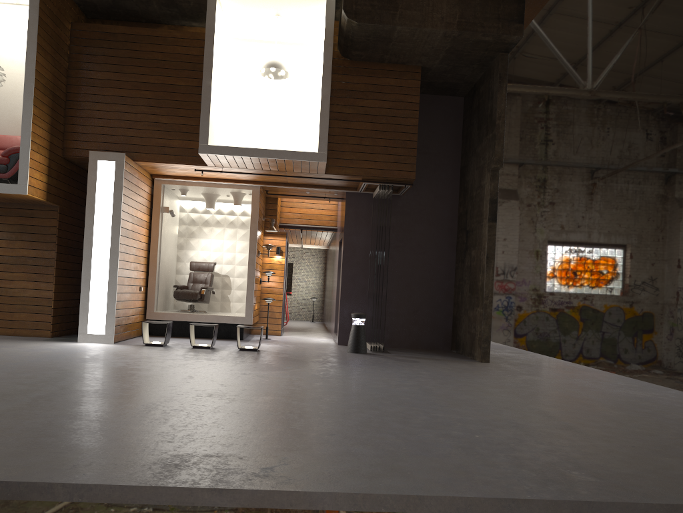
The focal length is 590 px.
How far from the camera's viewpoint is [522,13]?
904 centimetres

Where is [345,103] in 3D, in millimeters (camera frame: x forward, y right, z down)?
(10281, 64, -3166)

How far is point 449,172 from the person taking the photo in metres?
11.8

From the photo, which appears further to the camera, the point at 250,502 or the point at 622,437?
the point at 622,437

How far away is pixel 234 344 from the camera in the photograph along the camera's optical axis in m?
10.6

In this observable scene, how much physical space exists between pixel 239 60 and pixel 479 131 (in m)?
4.60

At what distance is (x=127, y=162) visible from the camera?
974 cm

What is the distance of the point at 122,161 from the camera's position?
9.55 metres

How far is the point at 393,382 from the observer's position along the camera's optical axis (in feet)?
22.8

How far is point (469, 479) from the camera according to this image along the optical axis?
3.31 m

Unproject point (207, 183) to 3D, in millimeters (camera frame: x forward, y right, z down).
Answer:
(11371, -2587, -1974)

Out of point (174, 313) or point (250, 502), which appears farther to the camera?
point (174, 313)

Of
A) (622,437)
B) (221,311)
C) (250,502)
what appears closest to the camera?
(250,502)

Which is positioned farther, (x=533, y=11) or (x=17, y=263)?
(x=533, y=11)

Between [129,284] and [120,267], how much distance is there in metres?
0.64

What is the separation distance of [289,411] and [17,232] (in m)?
7.35

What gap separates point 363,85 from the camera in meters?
10.3

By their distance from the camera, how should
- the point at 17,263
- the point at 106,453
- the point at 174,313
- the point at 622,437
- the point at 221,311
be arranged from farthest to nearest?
the point at 221,311 → the point at 174,313 → the point at 17,263 → the point at 622,437 → the point at 106,453

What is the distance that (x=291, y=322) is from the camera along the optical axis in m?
19.0

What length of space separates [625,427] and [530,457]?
1676 millimetres

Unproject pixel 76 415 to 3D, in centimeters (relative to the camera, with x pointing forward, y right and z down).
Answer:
(436, -196, 95)

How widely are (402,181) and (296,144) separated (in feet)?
6.99

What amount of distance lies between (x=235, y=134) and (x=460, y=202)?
452 centimetres
